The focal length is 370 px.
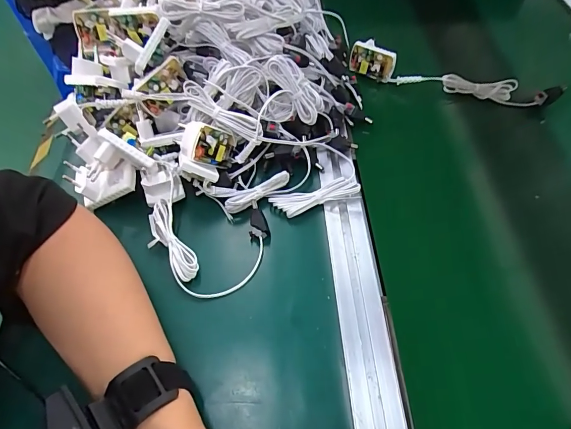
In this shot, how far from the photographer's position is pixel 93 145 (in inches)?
16.00

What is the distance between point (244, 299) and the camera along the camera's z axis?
1.117 feet

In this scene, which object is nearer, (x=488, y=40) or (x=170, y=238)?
(x=170, y=238)

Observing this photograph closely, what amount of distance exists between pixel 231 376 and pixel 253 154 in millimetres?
223

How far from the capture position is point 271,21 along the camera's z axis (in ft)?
1.41

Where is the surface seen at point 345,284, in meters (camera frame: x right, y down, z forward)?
(0.056, 0.066, 0.349)

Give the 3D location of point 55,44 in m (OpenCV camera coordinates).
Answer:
(-0.593, -0.437, 0.986)

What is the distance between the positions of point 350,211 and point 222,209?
0.444 ft

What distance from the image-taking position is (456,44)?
861 millimetres

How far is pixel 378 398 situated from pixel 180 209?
0.26 meters

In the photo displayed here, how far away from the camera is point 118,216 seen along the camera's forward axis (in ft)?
1.28

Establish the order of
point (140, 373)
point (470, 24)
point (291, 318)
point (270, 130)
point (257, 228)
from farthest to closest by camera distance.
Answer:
point (470, 24) → point (270, 130) → point (257, 228) → point (291, 318) → point (140, 373)

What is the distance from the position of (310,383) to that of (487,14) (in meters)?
0.86

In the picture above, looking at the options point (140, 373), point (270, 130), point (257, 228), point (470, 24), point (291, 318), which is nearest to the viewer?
point (140, 373)

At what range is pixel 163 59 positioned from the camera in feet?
1.31

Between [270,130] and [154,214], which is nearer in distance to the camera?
[154,214]

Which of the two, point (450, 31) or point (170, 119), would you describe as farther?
point (450, 31)

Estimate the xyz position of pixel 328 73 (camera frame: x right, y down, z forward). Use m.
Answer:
(0.054, -0.176, 0.480)

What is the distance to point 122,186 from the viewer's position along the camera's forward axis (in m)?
0.38

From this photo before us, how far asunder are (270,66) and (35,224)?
258 millimetres

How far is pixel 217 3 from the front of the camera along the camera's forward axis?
1.338 feet

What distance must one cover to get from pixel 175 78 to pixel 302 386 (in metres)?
0.34

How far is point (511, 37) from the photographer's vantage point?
2.771 ft
